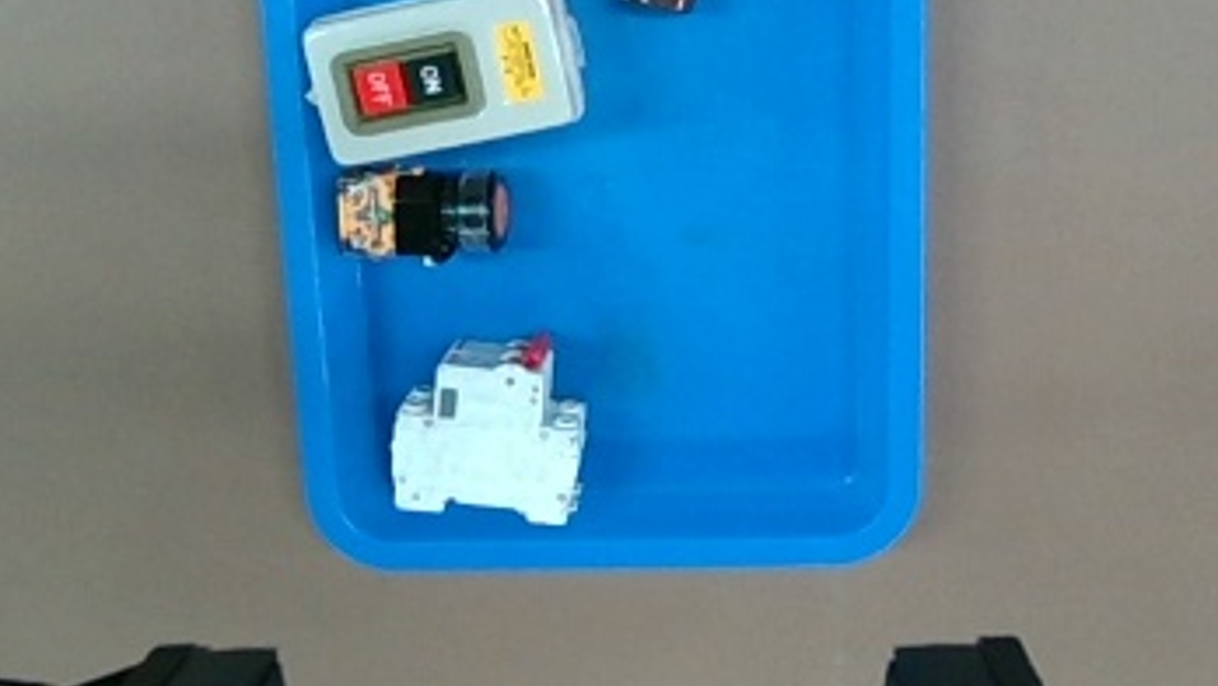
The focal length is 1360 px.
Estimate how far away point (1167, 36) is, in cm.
55.9
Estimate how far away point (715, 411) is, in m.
0.601
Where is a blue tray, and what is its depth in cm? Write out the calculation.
Pixel: (719, 239)
Edge pixels: (278, 171), (922, 161)
Apparent span = √((922 − 278)² + (171 − 161)²) = 644 px
True span ≈ 26.1 cm
Depth = focal length × true span ÷ apparent span = 1360 × 26.1 ÷ 644 = 55.1 cm
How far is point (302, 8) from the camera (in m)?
0.542
